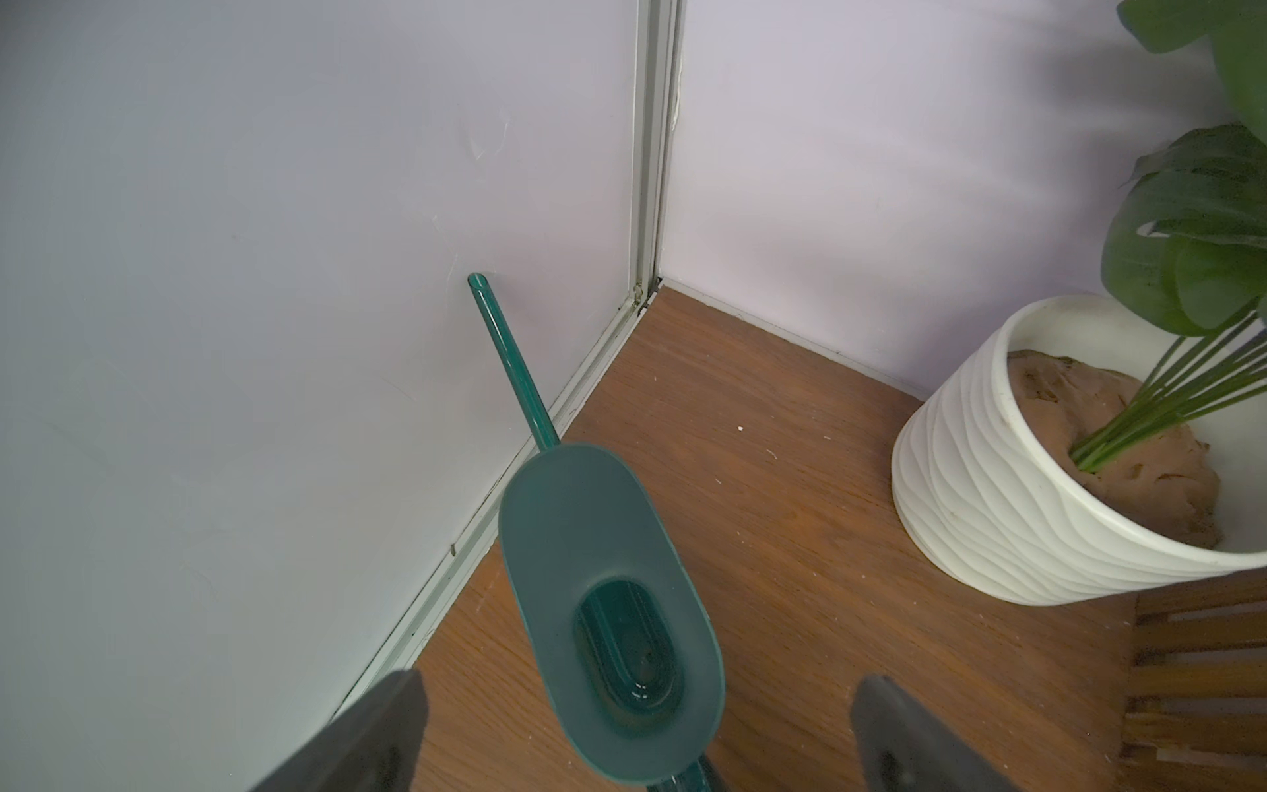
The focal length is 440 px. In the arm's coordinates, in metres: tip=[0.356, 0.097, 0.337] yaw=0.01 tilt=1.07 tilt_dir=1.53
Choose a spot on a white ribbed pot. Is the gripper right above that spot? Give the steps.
White ribbed pot: pixel (996, 513)
Where the gripper would land: (598, 731)
Error right in the image ~ 0.281 m
Error up in the image ~ 0.121 m
Image right, in the arm's axes = (cos(yaw), sin(yaw)) = (cos(0.01), sin(0.01)) = (1.000, 0.010)
Image up, in the arm's axes = (-sin(yaw), cos(yaw)) = (-0.010, 1.000)
Move = error right * image right + error up * image up = 0.281 * (1.000, 0.010) + 0.121 * (-0.010, 1.000) = (0.280, 0.124) m
Goal = tip + move = (0.356, 0.097) + (0.280, 0.124) = (0.636, 0.221) m
Distance to move = sqrt(0.280**2 + 0.124**2) = 0.306 m
Lined up (within 0.02 m)? 0.306 >= 0.02, so no
